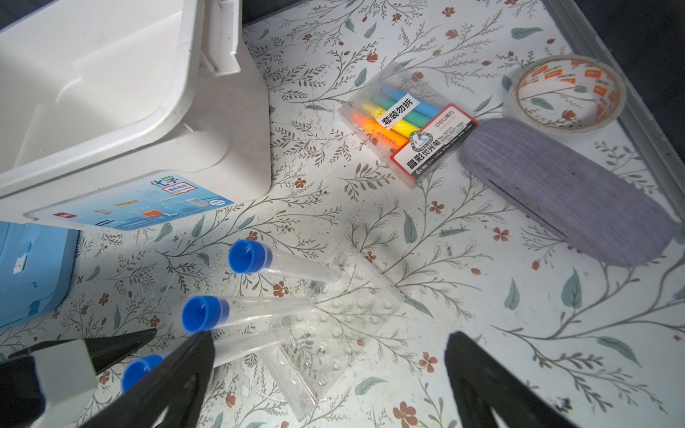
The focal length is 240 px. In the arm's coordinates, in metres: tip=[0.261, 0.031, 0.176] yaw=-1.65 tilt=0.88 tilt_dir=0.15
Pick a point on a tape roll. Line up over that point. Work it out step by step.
Tape roll: at (567, 92)
Spot straight below the gripper: (370, 324)
Gap right in the picture ~ 0.227 m
Gap up in the picture ~ 0.213 m
Picture right, in the arm's axes = (cos(yaw), sin(yaw)) = (cos(-1.65), sin(-1.65)) = (-0.079, -0.997)
Picture up, in the arm's axes = (-sin(yaw), cos(yaw)) = (0.997, -0.079)
Move = gap right * picture right + gap up * picture up = 0.227 * (-0.079, -0.997) + 0.213 * (0.997, -0.079) = (0.194, -0.243) m
Goal = tip + move = (0.261, 0.031) + (0.194, -0.243) = (0.455, -0.212) m
Distance to move = sqrt(0.194**2 + (-0.243)**2) = 0.311 m
Already lined up (within 0.02 m)? 0.311 >= 0.02, so no
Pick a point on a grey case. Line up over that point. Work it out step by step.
Grey case: at (588, 207)
Spot straight below the gripper: (370, 324)
Gap right in the picture ~ 0.182 m
Gap up in the picture ~ 0.081 m
Picture right, in the arm's axes = (cos(yaw), sin(yaw)) = (cos(-1.65), sin(-1.65)) = (-0.079, -0.997)
Picture up, in the arm's axes = (-sin(yaw), cos(yaw)) = (0.997, -0.079)
Move = gap right * picture right + gap up * picture up = 0.182 * (-0.079, -0.997) + 0.081 * (0.997, -0.079) = (0.066, -0.188) m
Goal = tip + move = (0.261, 0.031) + (0.066, -0.188) = (0.327, -0.157) m
Distance to move = sqrt(0.066**2 + (-0.188)**2) = 0.199 m
Already lined up (within 0.02 m)? 0.199 >= 0.02, so no
